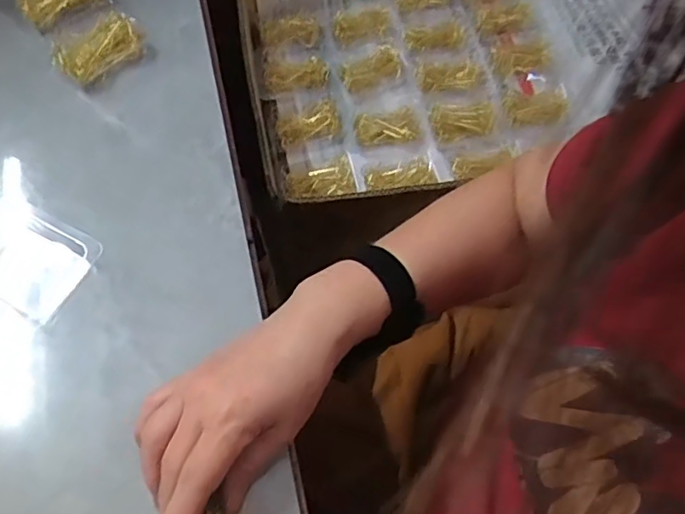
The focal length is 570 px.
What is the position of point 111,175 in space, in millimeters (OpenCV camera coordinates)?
(-183, -64, 455)

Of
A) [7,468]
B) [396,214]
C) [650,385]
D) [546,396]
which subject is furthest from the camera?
[396,214]

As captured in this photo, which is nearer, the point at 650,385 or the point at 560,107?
the point at 650,385

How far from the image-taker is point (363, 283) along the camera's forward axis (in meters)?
0.367

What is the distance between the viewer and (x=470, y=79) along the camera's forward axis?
663mm

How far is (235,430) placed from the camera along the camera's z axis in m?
0.308

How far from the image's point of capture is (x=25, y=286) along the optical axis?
1.338ft

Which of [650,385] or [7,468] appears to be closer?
[650,385]

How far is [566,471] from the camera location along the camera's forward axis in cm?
28.4

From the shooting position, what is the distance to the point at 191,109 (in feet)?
1.579

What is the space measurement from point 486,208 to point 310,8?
0.473 m

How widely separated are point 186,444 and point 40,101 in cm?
32.9

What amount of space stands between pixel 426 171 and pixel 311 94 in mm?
171

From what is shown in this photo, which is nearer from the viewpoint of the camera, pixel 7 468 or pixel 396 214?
pixel 7 468

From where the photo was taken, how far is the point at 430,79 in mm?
662

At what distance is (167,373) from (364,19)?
518 mm

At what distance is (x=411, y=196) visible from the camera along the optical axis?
0.540 metres

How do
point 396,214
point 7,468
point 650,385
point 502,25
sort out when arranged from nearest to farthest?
point 650,385, point 7,468, point 396,214, point 502,25

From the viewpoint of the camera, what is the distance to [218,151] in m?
0.463

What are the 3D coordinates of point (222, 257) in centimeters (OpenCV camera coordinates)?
(-8.8, 0.0, 42.1)

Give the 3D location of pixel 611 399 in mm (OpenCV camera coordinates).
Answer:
(125, 66, 266)

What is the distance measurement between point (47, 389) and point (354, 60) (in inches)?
20.07

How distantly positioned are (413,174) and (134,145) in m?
0.284
